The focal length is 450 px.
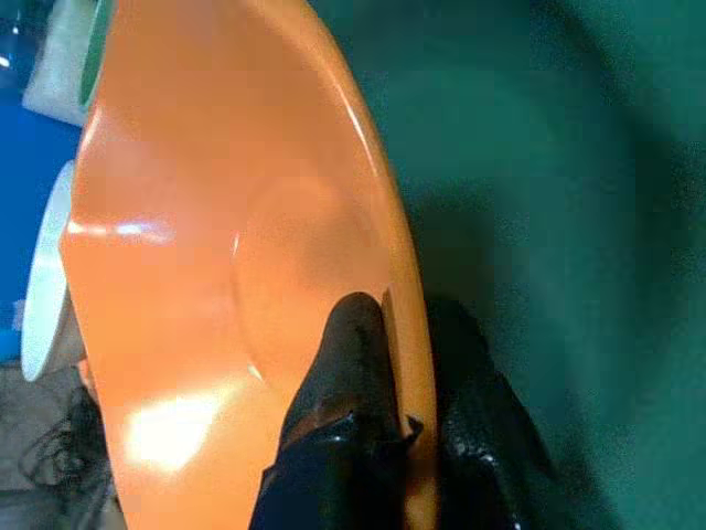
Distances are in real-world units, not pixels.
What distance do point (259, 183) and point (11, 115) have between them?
41.2 centimetres

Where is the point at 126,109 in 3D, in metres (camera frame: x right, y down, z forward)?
(-0.082, -0.054, 0.159)

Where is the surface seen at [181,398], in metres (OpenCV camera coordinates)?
(-0.071, 0.056, 0.184)

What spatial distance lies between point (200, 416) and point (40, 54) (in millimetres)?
346

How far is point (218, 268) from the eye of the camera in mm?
178

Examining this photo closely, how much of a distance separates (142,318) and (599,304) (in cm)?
17.0

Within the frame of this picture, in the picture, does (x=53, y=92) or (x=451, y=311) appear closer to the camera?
(x=451, y=311)

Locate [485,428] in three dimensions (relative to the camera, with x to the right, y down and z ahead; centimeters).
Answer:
(1.8, 2.2, 6.0)

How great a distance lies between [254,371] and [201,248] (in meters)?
0.053

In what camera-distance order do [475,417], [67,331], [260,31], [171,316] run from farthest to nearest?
1. [67,331]
2. [171,316]
3. [260,31]
4. [475,417]

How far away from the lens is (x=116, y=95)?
158 mm

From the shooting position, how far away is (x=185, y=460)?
0.175 metres

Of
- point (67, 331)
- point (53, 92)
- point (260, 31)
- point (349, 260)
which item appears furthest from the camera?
point (53, 92)

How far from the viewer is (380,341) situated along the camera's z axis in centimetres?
7.4

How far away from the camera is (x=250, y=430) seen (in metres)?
0.169

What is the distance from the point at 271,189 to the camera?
0.147m

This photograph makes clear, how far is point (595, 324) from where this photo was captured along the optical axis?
98mm

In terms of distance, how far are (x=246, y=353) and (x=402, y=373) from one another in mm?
125

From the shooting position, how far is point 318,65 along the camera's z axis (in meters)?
0.067

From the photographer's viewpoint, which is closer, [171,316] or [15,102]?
[171,316]

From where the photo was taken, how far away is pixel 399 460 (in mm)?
61

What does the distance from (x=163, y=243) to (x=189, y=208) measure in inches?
0.85
